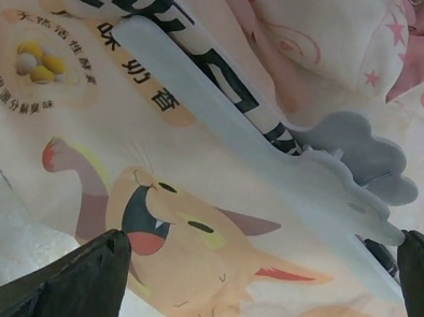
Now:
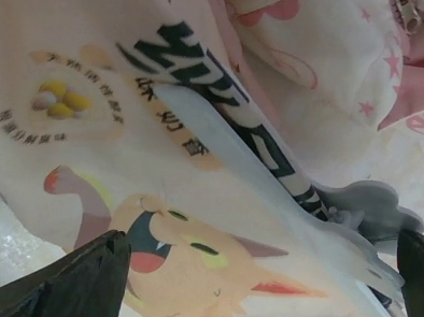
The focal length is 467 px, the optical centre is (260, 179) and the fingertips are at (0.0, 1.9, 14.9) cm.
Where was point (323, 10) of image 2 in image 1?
out of view
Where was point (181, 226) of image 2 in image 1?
[175, 201]
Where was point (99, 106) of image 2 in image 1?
[73, 67]
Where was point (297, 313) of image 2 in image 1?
[305, 298]
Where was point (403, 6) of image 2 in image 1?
out of view
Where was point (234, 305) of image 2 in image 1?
[240, 291]
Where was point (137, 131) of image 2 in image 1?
[109, 89]
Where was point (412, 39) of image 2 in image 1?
[418, 9]
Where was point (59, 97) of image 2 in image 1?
[38, 59]
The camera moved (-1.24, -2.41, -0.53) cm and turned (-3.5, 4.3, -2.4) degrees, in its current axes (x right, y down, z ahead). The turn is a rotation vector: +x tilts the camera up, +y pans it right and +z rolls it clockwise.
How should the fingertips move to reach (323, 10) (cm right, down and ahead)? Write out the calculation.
Match in image 1: out of view, so can't triangulate
Depth ≈ 19.6 cm
Right of the camera = (x - centre x) × depth / focal length = (323 - 260) × 19.6 / 467 = 2.6 cm
Down from the camera = (y - centre y) × depth / focal length = (10 - 179) × 19.6 / 467 = -7.1 cm
From the fingertips = (right, down, depth) - fingertips = (2.6, -7.1, 19.6) - (0.0, 1.9, 14.9) = (2.6, -9.0, 4.7) cm
Is that point where the fingertips would close? no
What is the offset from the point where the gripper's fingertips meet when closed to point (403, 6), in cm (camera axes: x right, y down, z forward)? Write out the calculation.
Match in image 1: out of view, so can't triangulate
Depth ≈ 22.5 cm
Right of the camera = (x - centre x) × depth / focal length = (403 - 260) × 22.5 / 467 = 6.9 cm
Down from the camera = (y - centre y) × depth / focal length = (6 - 179) × 22.5 / 467 = -8.3 cm
From the fingertips = (right, down, depth) - fingertips = (6.9, -8.3, 22.5) - (0.0, 1.9, 14.9) = (6.9, -10.2, 7.6) cm
Is that point where the fingertips would close? no
